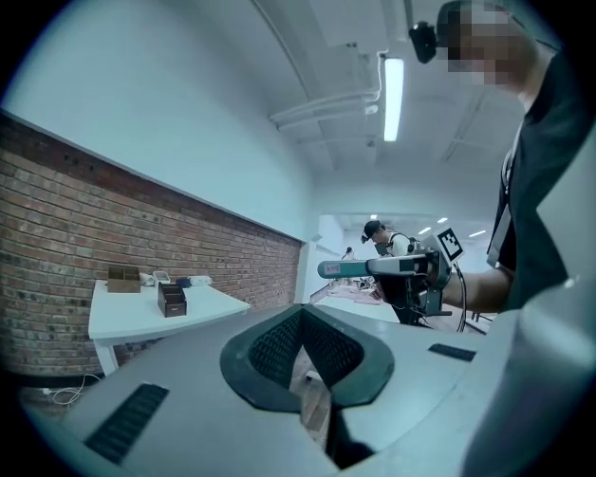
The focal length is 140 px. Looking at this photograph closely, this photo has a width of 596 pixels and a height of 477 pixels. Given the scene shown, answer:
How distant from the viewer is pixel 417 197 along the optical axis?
2150 millimetres

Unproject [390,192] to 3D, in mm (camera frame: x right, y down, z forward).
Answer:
(1756, -861, 2377)

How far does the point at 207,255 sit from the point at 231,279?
0.381m

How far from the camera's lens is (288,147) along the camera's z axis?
6.539 ft

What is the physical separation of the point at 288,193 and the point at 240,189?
37.79 inches

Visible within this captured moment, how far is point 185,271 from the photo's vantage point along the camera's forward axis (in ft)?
3.111

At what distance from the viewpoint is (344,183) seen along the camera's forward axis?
2812 mm

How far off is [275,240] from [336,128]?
2.018 metres

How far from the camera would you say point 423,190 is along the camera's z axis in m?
2.106

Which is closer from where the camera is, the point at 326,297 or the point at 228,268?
the point at 326,297

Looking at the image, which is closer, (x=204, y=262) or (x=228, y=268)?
(x=204, y=262)

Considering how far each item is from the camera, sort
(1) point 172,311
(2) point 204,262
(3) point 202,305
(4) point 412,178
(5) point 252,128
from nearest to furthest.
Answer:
(1) point 172,311 → (3) point 202,305 → (2) point 204,262 → (5) point 252,128 → (4) point 412,178

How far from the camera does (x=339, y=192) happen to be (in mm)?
2821

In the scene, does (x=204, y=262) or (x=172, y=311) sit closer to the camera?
(x=172, y=311)

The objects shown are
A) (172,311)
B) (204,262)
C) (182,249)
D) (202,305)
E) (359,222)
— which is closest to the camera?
(172,311)

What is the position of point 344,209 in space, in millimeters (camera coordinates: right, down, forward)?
(920, -576, 2698)

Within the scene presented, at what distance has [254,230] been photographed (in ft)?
5.534

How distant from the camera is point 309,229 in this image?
289.6cm

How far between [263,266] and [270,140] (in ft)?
5.374

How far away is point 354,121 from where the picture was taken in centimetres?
169.9

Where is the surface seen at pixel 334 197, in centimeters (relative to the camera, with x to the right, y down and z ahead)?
(75.2, -84.0, 283.2)

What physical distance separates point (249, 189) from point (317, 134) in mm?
1619

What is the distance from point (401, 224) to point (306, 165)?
4.327m
